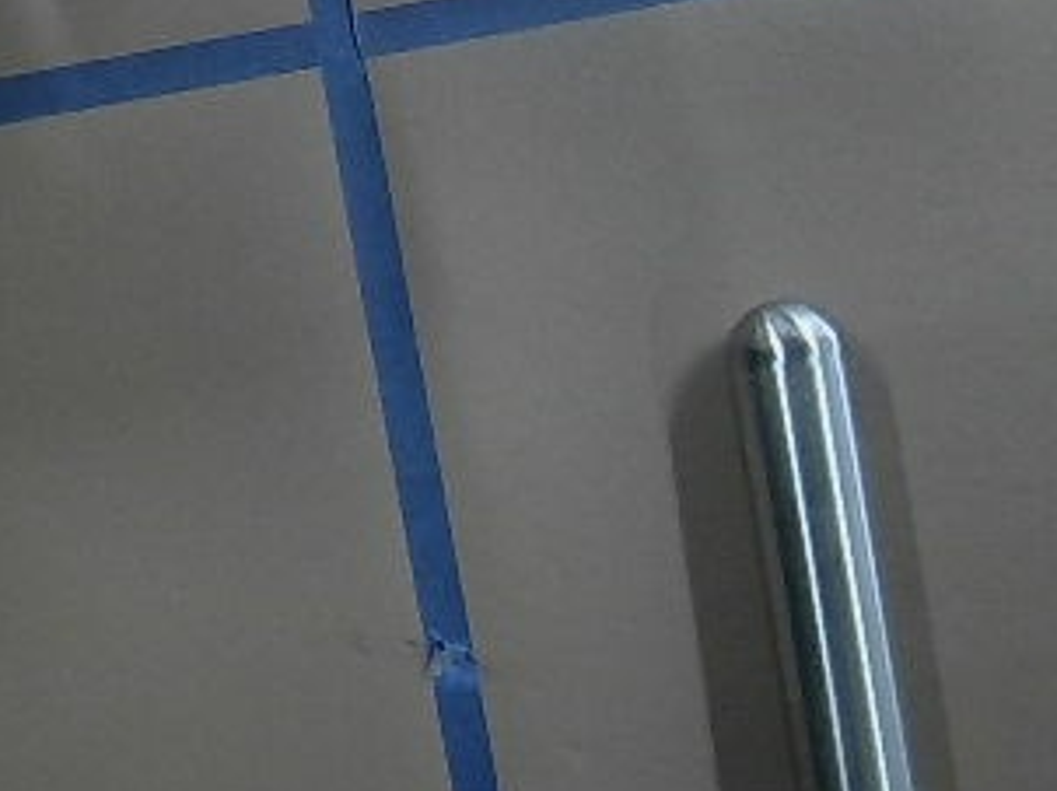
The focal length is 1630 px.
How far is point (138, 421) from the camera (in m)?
0.344
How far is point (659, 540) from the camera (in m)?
0.345
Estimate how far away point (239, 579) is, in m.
0.344
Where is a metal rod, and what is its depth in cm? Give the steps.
Location: (803, 442)
Edges: (809, 734), (902, 718)
Size in the image = √((902 − 809)² + (734 − 718)²) = 94 px
Physical size ≈ 1.9 cm
Distance from the camera = focal length × physical size ÷ size in the image = 1630 × 1.9 ÷ 94 = 32.9 cm
